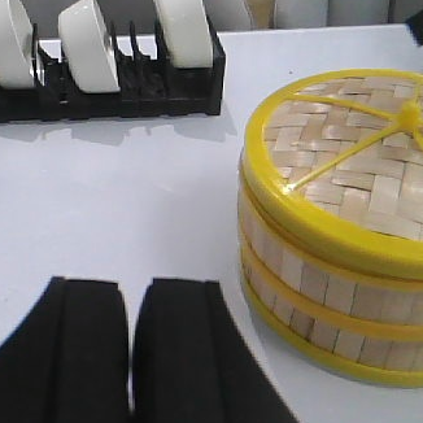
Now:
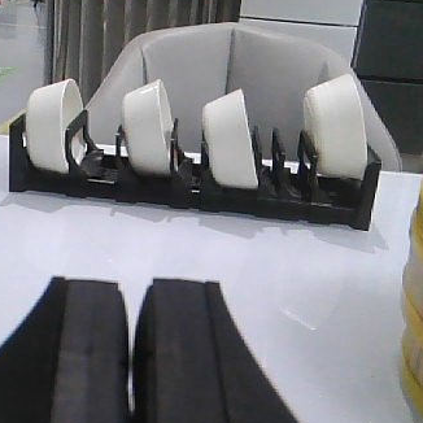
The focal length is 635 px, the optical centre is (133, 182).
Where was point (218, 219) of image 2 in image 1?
[88, 126]
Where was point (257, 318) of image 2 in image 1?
[128, 238]
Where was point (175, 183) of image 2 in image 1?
[43, 97]
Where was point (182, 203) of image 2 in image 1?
[53, 115]
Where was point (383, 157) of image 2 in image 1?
[236, 16]
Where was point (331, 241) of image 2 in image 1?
[189, 134]
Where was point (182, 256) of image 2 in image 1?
[59, 179]
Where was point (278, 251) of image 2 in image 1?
[143, 155]
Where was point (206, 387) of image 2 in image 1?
on the gripper
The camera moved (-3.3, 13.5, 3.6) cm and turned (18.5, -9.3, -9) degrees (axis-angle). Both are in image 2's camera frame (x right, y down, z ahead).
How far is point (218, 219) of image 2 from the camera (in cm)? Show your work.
In image 1: (88, 126)
Lens distortion: small
With the camera's turn undone = (88, 126) rotated by (-18.5, 9.3, 9) degrees = (185, 335)
Shift in y = 335 - 219 = 116 px
Pixels from centre = 335 - 182 = 153 px
Depth = (focal length * move down - pixels from centre * move ahead) / shift = (635 * 13.5 - 153 * 3.6) / 116 = (8572.5 - 550.8) / 116 = 8021.7 / 116 = 69.2 cm
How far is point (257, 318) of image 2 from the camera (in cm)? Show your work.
In image 1: (128, 238)
Lens distortion: small
With the camera's turn undone = (128, 238) rotated by (-18.5, 9.3, 9) degrees = (209, 467)
Shift in y = 467 - 318 = 149 px
Pixels from centre = 467 - 182 = 285 px
Depth = (focal length * move down - pixels from centre * move ahead) / shift = (635 * 13.5 - 285 * 3.6) / 149 = (8572.5 - 1026) / 149 = 7546.5 / 149 = 50.6 cm
